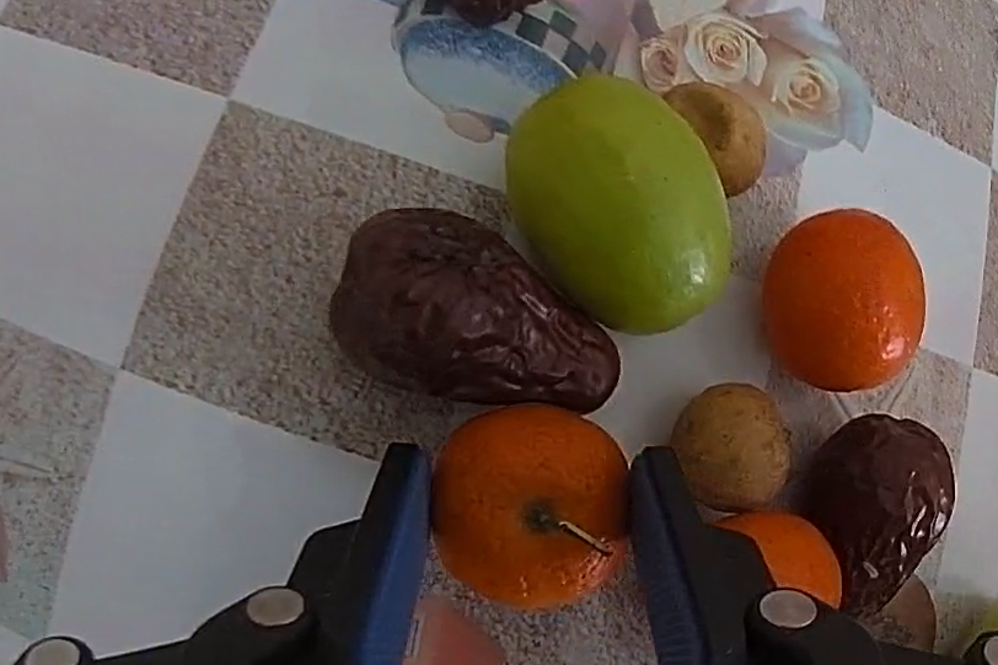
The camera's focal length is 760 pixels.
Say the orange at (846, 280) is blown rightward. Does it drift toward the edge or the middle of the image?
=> the edge
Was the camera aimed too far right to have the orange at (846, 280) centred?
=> no
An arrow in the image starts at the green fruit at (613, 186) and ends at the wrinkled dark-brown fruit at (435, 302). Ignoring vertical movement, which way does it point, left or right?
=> left
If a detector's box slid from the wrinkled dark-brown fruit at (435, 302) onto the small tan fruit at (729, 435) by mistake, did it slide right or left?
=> right
